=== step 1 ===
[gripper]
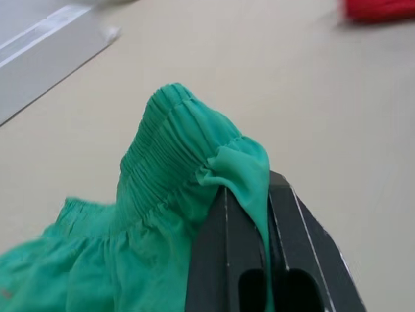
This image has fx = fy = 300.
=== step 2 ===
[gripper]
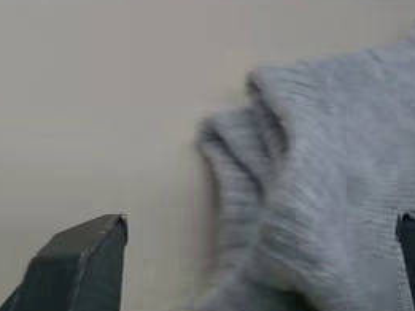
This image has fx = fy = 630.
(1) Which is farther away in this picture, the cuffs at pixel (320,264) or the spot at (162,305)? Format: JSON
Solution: {"value": "spot at (162,305)"}
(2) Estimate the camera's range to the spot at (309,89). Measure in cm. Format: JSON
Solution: {"value_cm": 13.8}
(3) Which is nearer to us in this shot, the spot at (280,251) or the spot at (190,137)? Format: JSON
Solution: {"value": "spot at (280,251)"}
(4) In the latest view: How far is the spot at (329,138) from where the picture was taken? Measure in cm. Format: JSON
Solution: {"value_cm": 12.0}
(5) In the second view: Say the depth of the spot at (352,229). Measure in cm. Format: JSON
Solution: {"value_cm": 10.5}
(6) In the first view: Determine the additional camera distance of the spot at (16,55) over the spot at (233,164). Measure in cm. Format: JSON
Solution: {"value_cm": 40.3}
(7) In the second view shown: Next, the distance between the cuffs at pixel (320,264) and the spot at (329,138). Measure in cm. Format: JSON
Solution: {"value_cm": 3.6}
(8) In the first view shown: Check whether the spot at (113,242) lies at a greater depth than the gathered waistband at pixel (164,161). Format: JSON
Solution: {"value": true}
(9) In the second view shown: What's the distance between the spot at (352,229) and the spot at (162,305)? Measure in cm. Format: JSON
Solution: {"value_cm": 3.7}
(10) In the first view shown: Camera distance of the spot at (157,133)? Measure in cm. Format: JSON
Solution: {"value_cm": 10.4}
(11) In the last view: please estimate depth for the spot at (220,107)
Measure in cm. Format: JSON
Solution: {"value_cm": 15.6}
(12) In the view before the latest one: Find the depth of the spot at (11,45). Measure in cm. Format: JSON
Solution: {"value_cm": 50.5}
